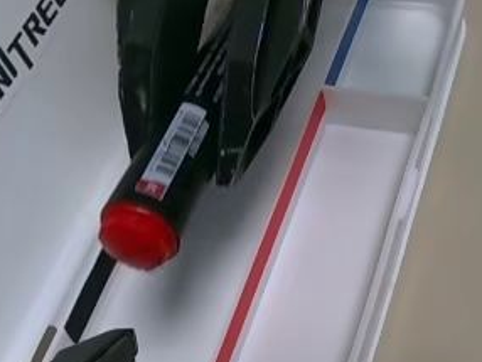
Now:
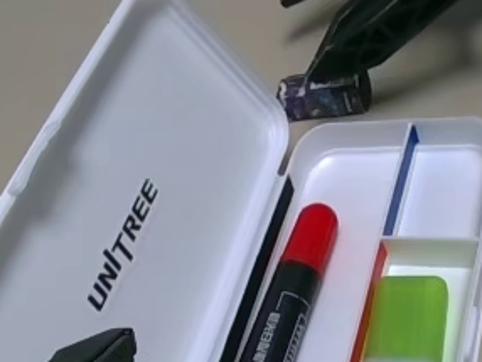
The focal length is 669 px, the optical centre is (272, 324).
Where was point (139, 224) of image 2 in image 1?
[43, 27]
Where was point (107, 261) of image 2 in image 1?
[0, 62]
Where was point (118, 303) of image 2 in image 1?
[11, 115]
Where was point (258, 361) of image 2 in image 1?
hidden
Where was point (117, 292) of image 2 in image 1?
[10, 101]
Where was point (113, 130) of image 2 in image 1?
out of view
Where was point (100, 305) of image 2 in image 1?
out of view
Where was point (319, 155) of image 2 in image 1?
out of view
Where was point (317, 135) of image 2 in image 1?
out of view
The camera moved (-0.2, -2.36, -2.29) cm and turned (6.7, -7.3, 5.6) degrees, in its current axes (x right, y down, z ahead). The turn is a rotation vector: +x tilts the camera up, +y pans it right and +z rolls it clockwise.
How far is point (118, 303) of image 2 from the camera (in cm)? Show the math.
Same point in image 1: (11, 115)
Lens distortion: small
With the camera's turn undone = (11, 115) rotated by (-6.7, 7.3, -5.6) degrees = (96, 225)
Shift in y = 225 - 303 = -78 px
Pixels from centre = 225 - 324 = -99 px
Depth = (focal length * move down - pixels from centre * move ahead) / shift = (669 * (-2.36) - (-99) * (-2.29)) / (-78) = (-1578.84 - 226.71) / (-78) = -1805.55 / (-78) = 23.1 cm
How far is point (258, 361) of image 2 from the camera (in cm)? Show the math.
Same point in image 1: hidden, so can't triangulate
Depth ~ 23.0 cm
